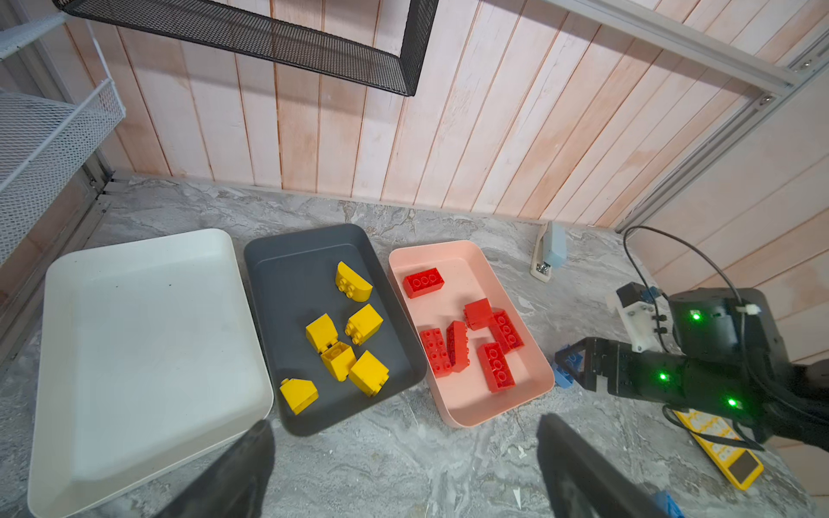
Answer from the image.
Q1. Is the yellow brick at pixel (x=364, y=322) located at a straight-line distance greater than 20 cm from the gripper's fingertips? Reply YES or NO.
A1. YES

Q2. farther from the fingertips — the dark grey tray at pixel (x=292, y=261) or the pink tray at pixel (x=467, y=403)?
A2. dark grey tray

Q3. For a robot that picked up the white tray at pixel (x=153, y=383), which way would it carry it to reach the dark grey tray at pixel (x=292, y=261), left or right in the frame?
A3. right

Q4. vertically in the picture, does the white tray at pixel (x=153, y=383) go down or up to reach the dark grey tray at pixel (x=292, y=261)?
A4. up

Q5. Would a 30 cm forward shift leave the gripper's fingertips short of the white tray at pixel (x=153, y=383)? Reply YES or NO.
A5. NO

